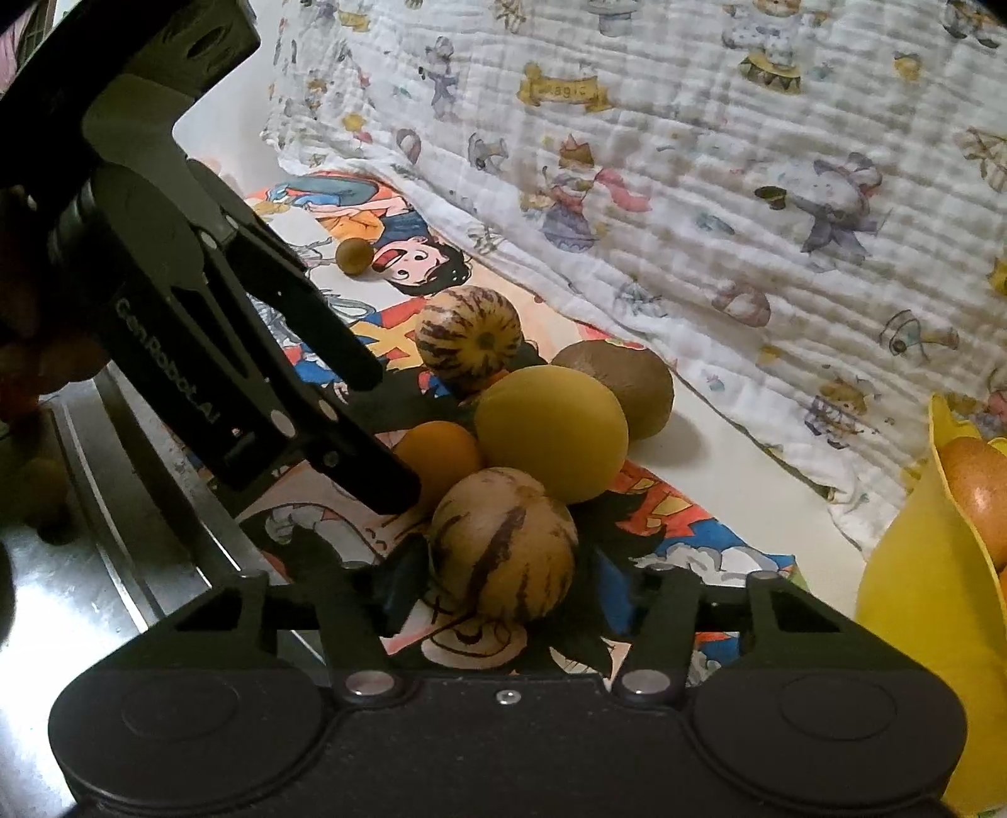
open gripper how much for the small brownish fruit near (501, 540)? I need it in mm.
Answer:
48 mm
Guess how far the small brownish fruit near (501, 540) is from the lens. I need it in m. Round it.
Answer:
0.13 m
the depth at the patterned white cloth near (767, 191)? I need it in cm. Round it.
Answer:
20 cm
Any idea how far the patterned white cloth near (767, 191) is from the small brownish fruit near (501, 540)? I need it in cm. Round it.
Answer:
23 cm
